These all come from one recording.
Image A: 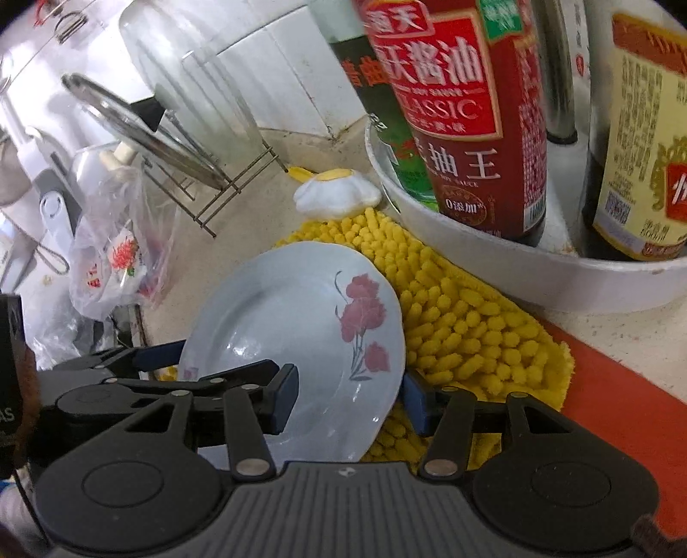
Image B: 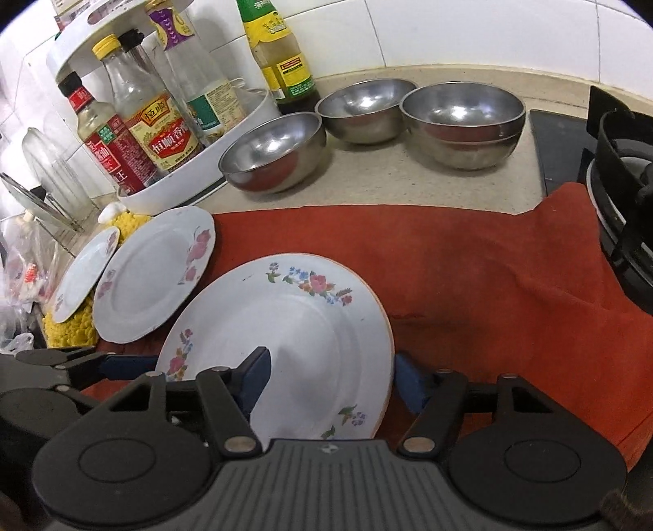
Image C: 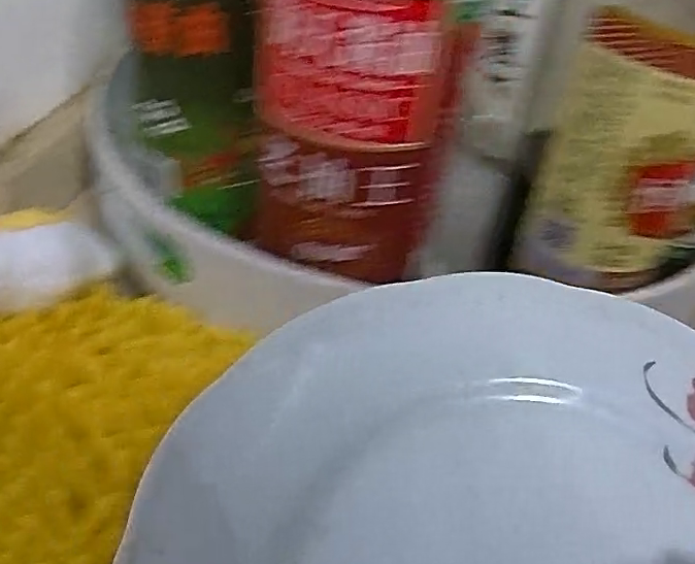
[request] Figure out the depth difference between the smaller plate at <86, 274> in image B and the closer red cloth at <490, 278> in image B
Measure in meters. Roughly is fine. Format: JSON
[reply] {"answer_m": 0.19}
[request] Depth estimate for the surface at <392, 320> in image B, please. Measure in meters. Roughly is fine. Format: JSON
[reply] {"answer_m": 0.17}
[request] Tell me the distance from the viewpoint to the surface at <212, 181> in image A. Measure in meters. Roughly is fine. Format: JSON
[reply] {"answer_m": 0.30}
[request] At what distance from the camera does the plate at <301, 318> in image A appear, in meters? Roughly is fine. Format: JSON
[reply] {"answer_m": 0.18}
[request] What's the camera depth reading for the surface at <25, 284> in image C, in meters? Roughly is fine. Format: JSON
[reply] {"answer_m": 0.26}
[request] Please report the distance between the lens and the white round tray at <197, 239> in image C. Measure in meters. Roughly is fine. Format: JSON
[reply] {"answer_m": 0.24}
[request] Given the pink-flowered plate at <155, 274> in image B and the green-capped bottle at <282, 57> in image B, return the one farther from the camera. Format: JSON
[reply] {"answer": "green-capped bottle"}
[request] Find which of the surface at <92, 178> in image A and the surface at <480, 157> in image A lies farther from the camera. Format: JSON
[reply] {"answer": "surface at <92, 178> in image A"}
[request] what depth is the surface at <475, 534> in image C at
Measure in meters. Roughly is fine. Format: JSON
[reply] {"answer_m": 0.14}
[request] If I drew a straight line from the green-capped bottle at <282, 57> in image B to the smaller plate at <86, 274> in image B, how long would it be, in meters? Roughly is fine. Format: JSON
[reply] {"answer_m": 0.43}
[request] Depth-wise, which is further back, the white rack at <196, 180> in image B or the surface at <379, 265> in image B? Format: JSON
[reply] {"answer": "white rack at <196, 180> in image B"}
